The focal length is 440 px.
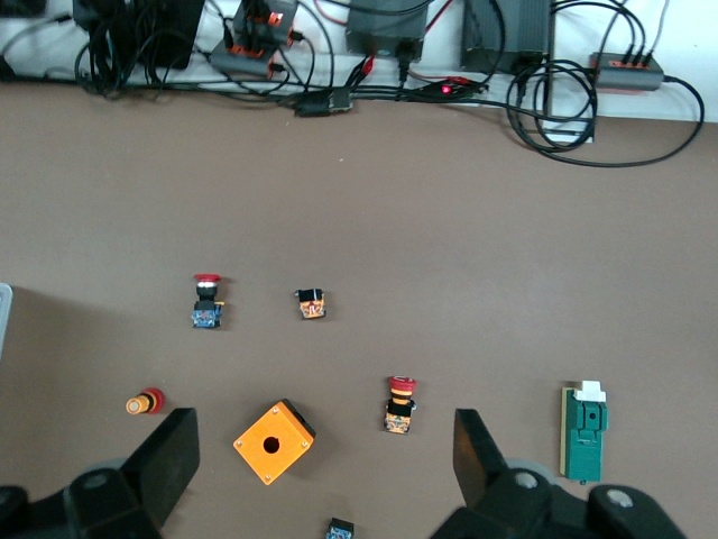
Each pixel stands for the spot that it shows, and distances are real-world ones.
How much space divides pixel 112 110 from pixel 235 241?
1.001 feet

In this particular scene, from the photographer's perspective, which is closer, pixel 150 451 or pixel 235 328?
pixel 150 451

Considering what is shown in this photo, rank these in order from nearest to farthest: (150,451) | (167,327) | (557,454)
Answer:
1. (150,451)
2. (557,454)
3. (167,327)

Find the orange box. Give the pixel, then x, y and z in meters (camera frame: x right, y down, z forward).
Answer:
(270, 442), at (-0.121, 0.224, 0.577)

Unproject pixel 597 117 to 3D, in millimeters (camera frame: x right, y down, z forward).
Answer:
(365, -244, 669)

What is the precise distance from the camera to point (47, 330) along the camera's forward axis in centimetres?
66.5

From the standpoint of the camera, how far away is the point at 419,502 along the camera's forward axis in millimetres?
614

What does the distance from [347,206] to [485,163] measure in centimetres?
22.2

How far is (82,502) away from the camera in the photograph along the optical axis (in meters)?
0.10

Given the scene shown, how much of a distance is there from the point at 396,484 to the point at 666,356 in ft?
1.42

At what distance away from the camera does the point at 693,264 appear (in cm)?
63.8

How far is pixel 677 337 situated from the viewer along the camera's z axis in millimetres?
627

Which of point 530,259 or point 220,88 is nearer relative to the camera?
point 530,259

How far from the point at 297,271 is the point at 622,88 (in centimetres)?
57.2

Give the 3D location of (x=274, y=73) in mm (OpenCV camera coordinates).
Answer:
(-141, -321, 692)

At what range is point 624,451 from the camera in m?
0.61

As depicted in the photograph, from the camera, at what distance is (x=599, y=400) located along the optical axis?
1.896ft

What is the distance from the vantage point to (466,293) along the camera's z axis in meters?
0.65
